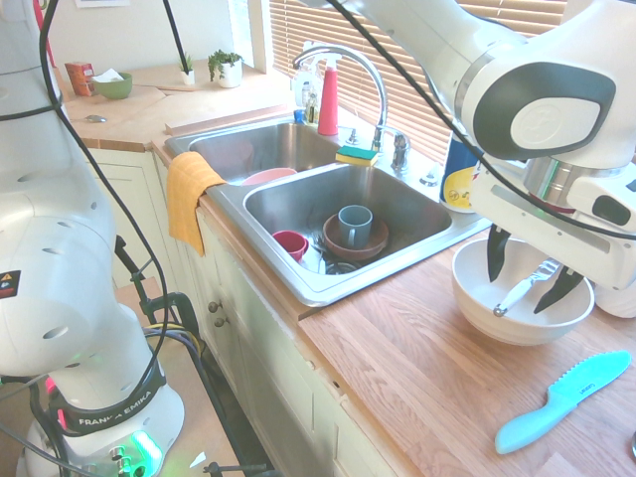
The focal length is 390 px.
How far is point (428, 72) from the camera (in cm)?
41.6
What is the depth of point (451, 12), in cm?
37.6
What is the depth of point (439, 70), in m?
0.403
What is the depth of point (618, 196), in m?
0.356
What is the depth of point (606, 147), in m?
0.349
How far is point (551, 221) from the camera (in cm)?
43.3
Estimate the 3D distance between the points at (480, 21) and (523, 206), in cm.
20.6
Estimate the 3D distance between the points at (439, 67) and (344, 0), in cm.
14.3
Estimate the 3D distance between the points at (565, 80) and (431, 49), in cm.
14.3
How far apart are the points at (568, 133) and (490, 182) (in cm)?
15.9
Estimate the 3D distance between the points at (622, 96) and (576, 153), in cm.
5.6
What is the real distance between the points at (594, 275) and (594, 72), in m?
0.214
